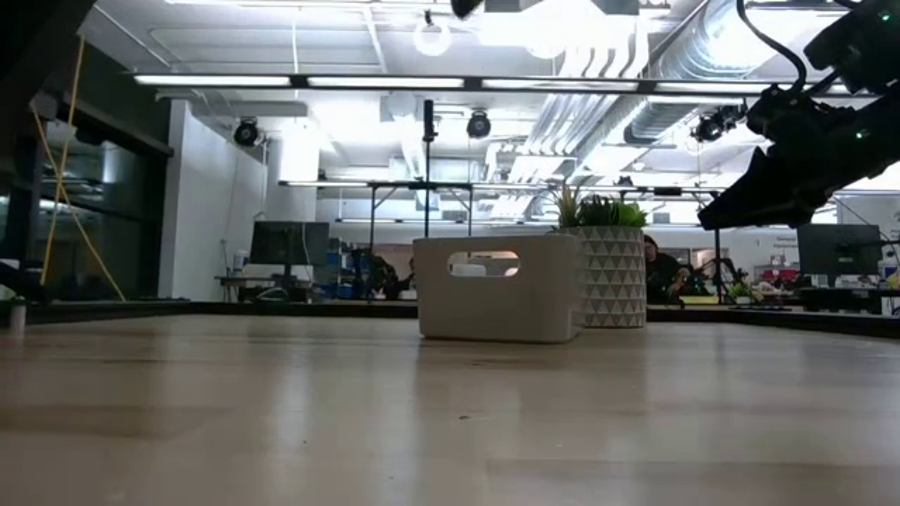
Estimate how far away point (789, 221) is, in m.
0.456
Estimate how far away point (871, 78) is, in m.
0.396
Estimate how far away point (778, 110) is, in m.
0.418
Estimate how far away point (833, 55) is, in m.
0.406
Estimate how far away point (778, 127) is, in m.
0.364
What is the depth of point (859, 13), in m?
0.383
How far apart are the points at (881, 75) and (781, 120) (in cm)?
11.5
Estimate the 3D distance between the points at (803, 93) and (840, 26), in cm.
6.1
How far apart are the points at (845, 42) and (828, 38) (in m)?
0.014
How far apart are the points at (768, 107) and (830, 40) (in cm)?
6.8
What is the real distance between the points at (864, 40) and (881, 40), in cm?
1.1
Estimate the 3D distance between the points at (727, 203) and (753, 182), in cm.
2.7
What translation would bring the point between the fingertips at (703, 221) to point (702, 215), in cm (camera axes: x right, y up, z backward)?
-1.0, 0.4, 1.6
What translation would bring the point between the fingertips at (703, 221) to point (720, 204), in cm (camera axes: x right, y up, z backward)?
0.1, 1.4, 2.8
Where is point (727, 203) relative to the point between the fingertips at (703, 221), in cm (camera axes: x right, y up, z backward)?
0.5, 1.5, 3.2
